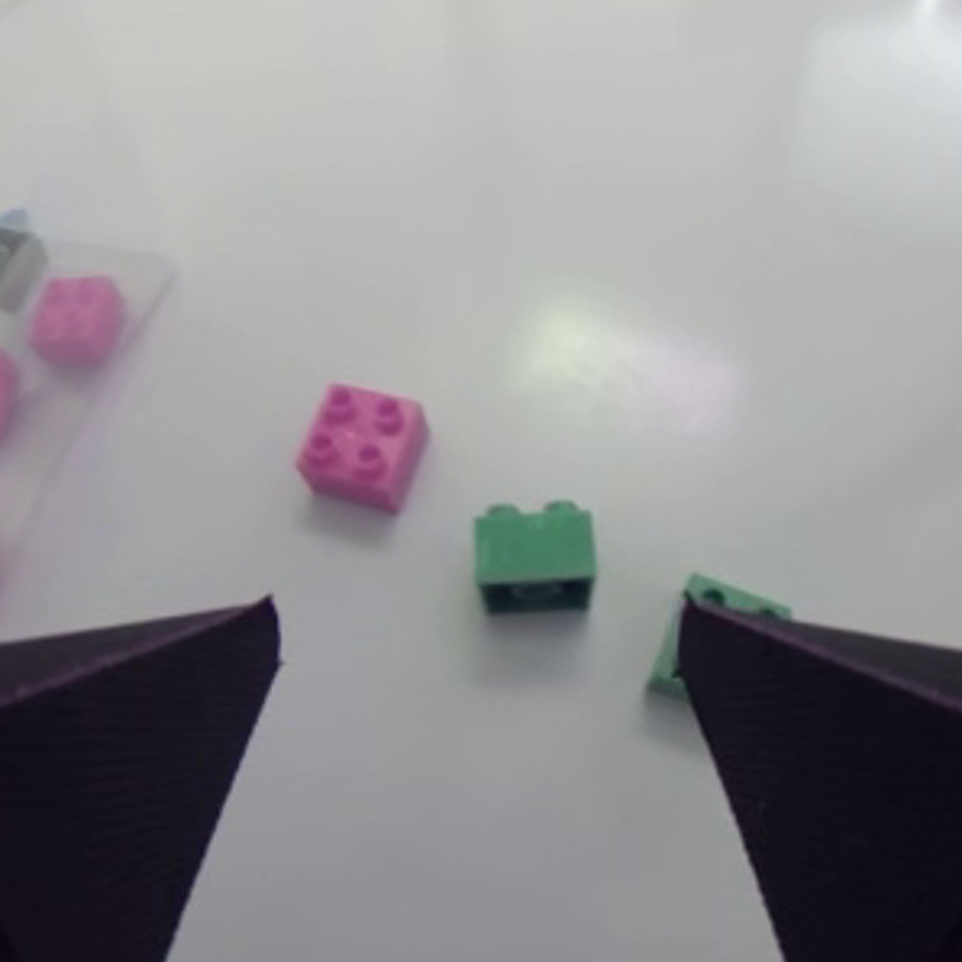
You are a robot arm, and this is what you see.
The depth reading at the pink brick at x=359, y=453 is nine inches.
